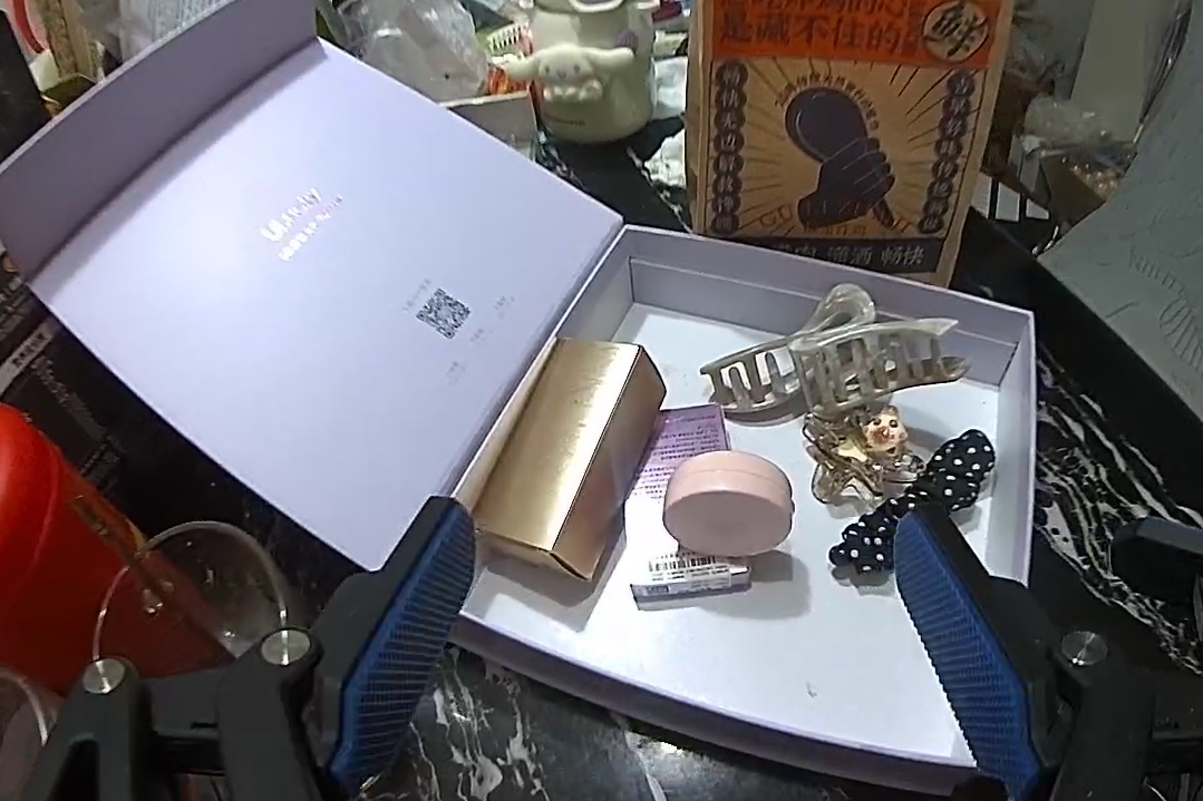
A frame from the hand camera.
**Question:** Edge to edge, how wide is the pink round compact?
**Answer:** 4.7 cm.

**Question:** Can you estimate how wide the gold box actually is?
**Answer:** 5.6 cm.

